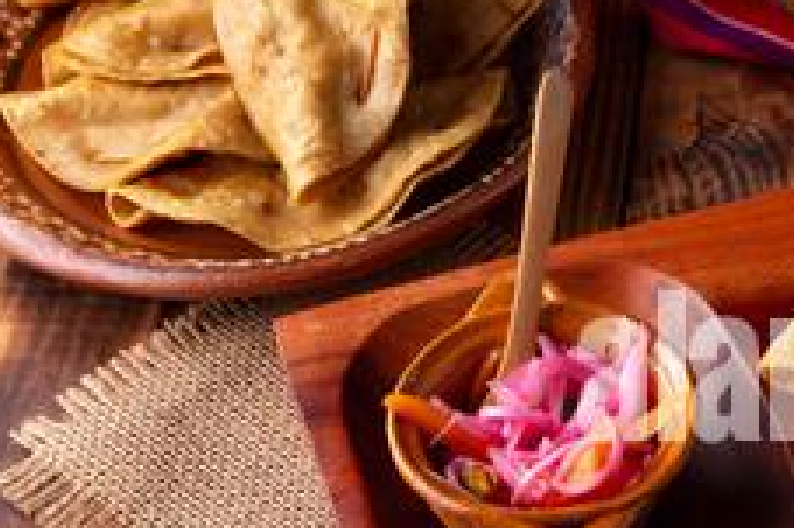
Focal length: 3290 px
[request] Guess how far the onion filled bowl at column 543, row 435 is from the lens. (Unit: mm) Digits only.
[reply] 1052
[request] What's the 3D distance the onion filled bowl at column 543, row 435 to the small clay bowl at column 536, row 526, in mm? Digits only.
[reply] 40
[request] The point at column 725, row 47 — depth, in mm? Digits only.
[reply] 1287
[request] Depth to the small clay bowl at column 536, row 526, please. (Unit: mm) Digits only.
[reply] 1024
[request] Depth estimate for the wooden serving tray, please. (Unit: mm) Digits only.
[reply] 1079
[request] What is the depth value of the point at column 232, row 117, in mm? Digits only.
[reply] 1187
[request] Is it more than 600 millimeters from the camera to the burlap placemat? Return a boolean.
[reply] True
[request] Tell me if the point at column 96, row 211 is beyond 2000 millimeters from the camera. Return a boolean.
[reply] False
